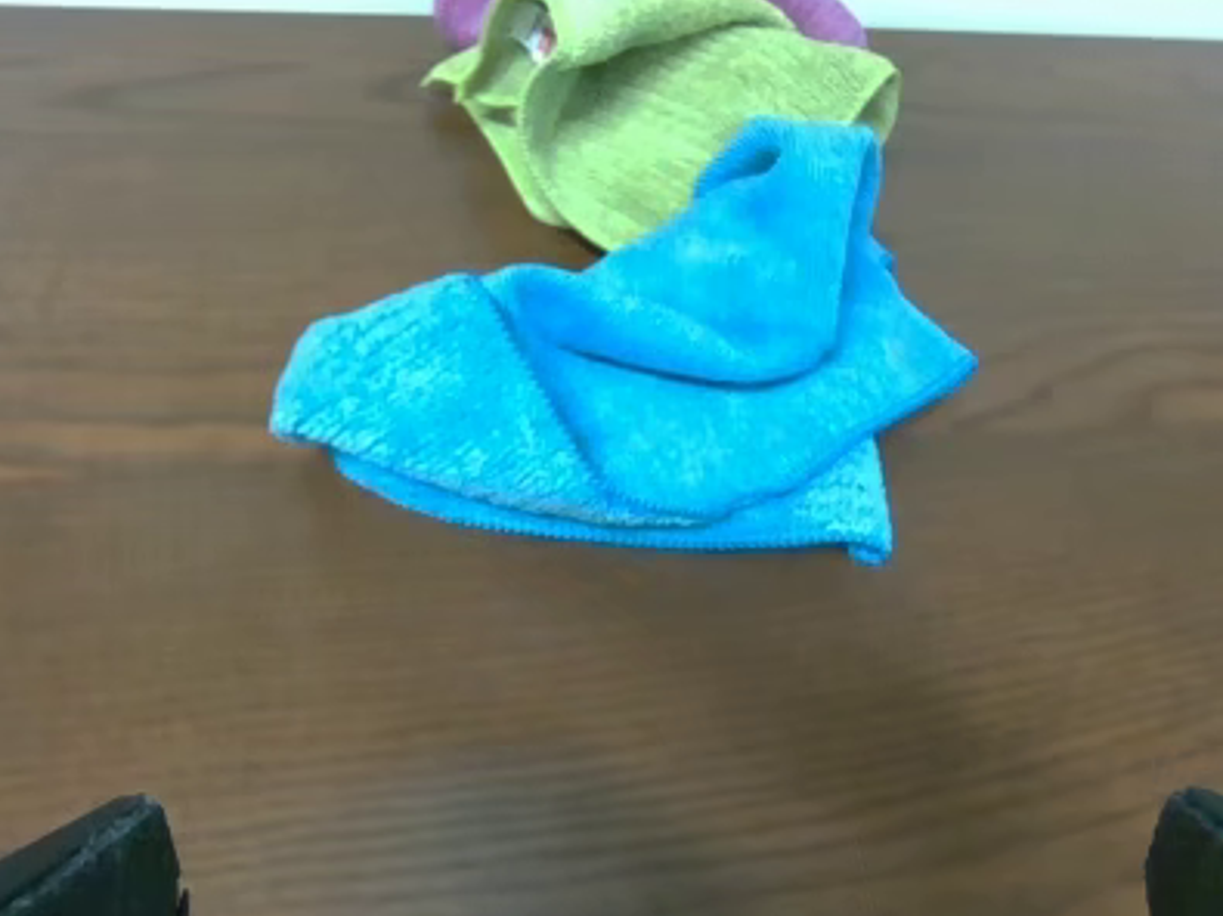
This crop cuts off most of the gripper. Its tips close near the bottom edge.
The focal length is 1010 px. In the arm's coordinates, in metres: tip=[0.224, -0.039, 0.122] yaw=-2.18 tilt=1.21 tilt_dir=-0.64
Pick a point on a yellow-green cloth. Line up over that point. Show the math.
Yellow-green cloth: at (605, 106)
Spot straight below the gripper: below the image
Error right in the image ≈ -0.012 m
Error up in the image ≈ 0.346 m
Image right, in the arm's axes = (cos(yaw), sin(yaw)) = (cos(-2.18), sin(-2.18)) = (-0.572, -0.820)
Image up, in the arm's axes = (-sin(yaw), cos(yaw)) = (0.820, -0.572)
Move = error right · image right + error up · image up = -0.012 · (-0.572, -0.820) + 0.346 · (0.820, -0.572) = (0.291, -0.188) m
Goal = tip + move = (0.224, -0.039) + (0.291, -0.188) = (0.515, -0.227) m
Distance to move = √(0.291² + (-0.188)²) = 0.346 m
Lined up before the move (within 0.02 m)? 0.346 ≥ 0.02, so no
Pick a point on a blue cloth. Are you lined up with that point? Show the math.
Blue cloth: at (645, 400)
Spot straight below the gripper: below the image
Error right in the image ≈ 0.006 m
Error up in the image ≈ 0.199 m
Image right, in the arm's axes = (cos(yaw), sin(yaw)) = (cos(-2.18), sin(-2.18)) = (-0.572, -0.820)
Image up, in the arm's axes = (-sin(yaw), cos(yaw)) = (0.820, -0.572)
Move = error right · image right + error up · image up = 0.006 · (-0.572, -0.820) + 0.199 · (0.820, -0.572) = (0.160, -0.119) m
Goal = tip + move = (0.224, -0.039) + (0.160, -0.119) = (0.384, -0.158) m
Distance to move = √(0.160² + (-0.119)²) = 0.199 m
Lined up (within 0.02 m)? 0.199 ≥ 0.02, so no
